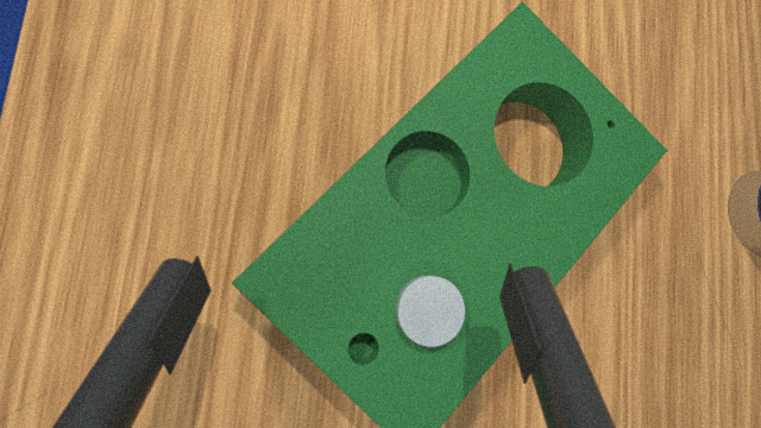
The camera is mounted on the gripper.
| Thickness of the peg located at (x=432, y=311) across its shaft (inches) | 1 |
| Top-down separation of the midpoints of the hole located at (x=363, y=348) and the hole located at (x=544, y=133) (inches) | 5 |
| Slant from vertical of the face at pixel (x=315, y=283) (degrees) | 90 |
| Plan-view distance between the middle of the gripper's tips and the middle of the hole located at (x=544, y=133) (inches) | 4 |
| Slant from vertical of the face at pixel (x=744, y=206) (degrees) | 0 |
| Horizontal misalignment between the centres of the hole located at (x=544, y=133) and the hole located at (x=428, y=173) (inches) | 2 |
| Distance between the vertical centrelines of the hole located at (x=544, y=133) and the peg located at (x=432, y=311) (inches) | 4 |
